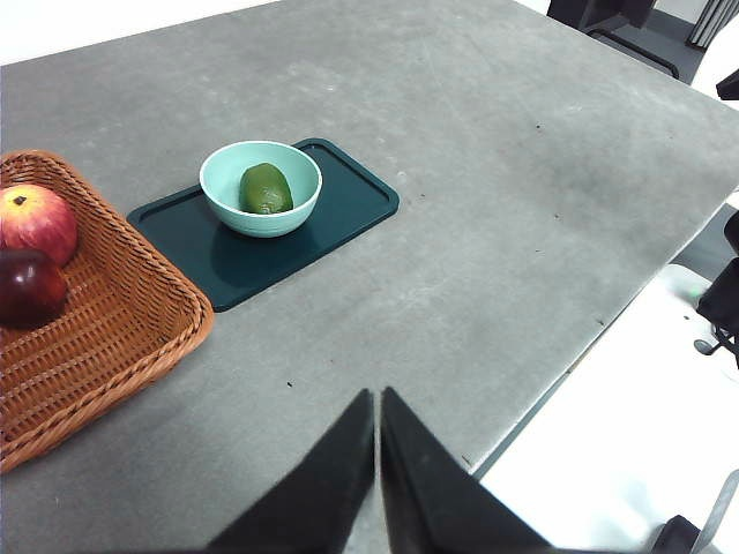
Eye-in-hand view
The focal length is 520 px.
line length the bowl near (230, 208) to the avocado near (266, 189)	0.049 m
camera range to the avocado near (266, 189)	0.537 m
closer to viewer the bowl near (230, 208) vs the spot at (507, 204)	the bowl near (230, 208)
distance camera to the spot at (460, 270)	0.566 m
nearer to lens (the spot at (401, 169) / the spot at (232, 207))	the spot at (232, 207)
straight-line distance the spot at (483, 266) to the spot at (678, 320)	0.212 m
range to the spot at (67, 212)	0.464 m
the spot at (483, 266) camera distance	0.575 m
